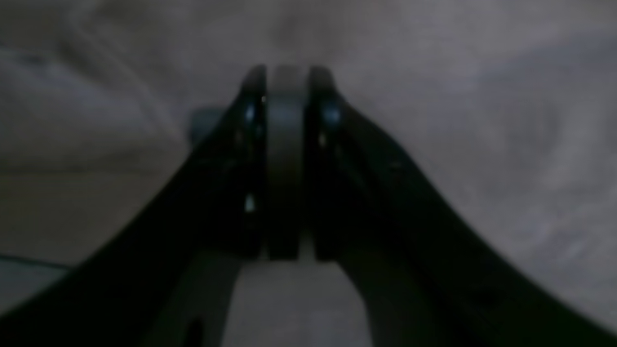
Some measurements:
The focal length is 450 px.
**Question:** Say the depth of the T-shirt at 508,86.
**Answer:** About 13.4 cm from the camera.

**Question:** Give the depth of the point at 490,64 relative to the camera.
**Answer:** Somewhere near 13.2 cm.

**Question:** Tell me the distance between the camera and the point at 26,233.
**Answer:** That's 13.5 cm.

